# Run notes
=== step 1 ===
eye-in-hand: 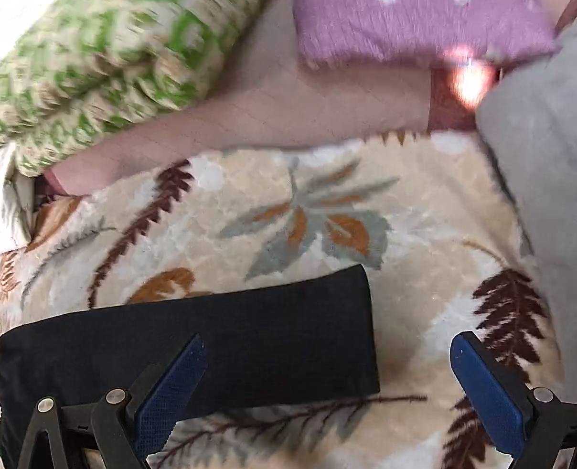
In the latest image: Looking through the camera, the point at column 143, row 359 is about eight inches away.
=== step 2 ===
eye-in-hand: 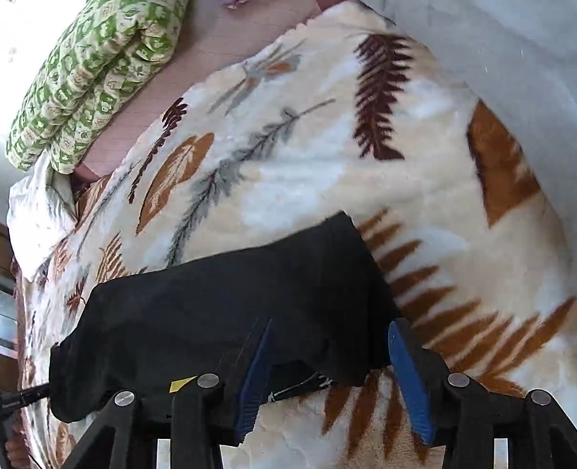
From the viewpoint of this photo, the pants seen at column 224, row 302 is eight inches away.
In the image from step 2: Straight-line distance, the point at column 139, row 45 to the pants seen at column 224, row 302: seventeen inches.
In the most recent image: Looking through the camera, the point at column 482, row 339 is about five inches away.
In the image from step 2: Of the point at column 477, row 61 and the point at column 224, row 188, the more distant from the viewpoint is the point at column 224, row 188.
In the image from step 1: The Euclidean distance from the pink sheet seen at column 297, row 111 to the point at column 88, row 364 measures fourteen inches.
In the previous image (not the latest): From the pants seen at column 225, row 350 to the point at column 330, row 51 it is eleven inches.
